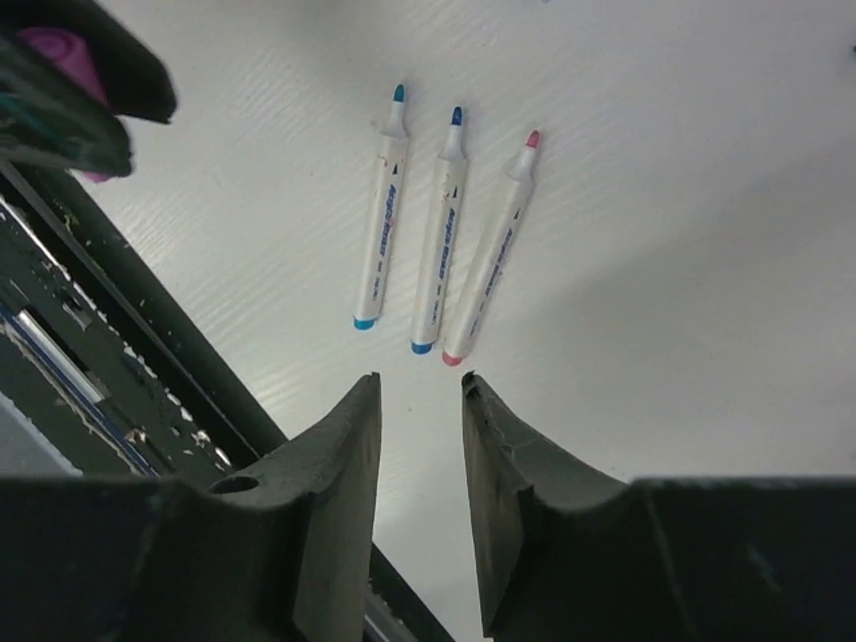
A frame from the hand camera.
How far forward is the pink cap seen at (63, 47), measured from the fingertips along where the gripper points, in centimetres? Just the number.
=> 2.1
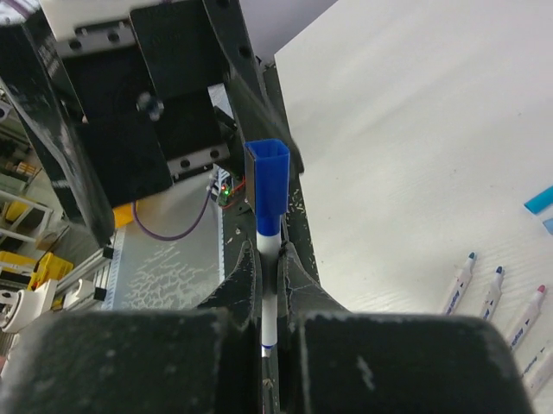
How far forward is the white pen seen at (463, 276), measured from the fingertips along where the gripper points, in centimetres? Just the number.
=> 6.4
